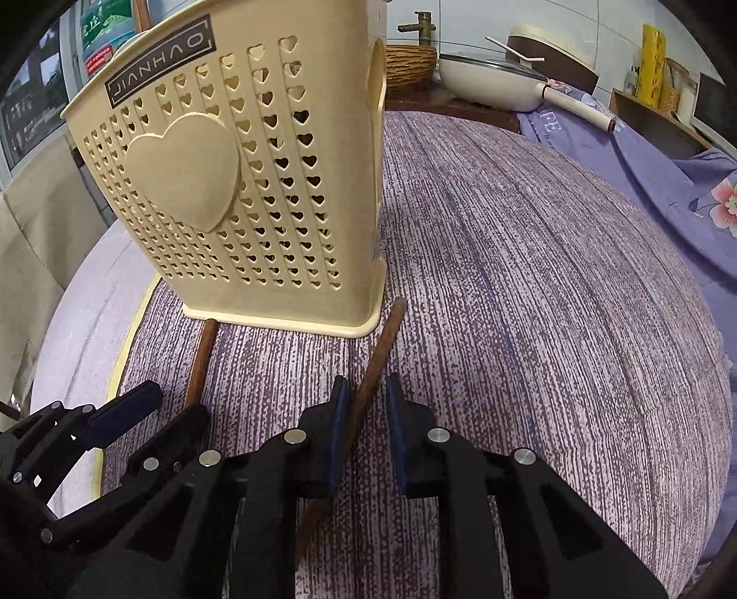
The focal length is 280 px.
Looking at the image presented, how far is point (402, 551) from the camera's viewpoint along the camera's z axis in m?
0.083

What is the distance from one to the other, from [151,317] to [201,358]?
0.238 feet

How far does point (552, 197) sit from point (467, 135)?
0.184 meters

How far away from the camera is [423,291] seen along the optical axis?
162 millimetres

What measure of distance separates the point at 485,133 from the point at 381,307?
0.382 meters

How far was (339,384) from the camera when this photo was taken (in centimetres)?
11.4

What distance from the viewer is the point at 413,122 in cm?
36.9

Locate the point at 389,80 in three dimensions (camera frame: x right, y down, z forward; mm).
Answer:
(50, -549, 511)

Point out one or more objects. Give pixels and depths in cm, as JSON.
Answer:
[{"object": "desk", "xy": [530, 277], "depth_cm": 16.6}]

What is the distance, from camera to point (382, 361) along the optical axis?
0.136m

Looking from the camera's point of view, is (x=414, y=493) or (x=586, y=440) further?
(x=586, y=440)

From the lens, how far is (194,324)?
0.157 m

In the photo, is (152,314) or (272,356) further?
(152,314)

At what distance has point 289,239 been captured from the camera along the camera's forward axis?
0.328 ft

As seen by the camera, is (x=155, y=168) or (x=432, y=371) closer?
(x=155, y=168)

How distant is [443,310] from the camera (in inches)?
6.06

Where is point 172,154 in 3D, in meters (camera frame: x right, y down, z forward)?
(-0.065, -0.052, 0.067)

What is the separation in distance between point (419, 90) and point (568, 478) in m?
0.836
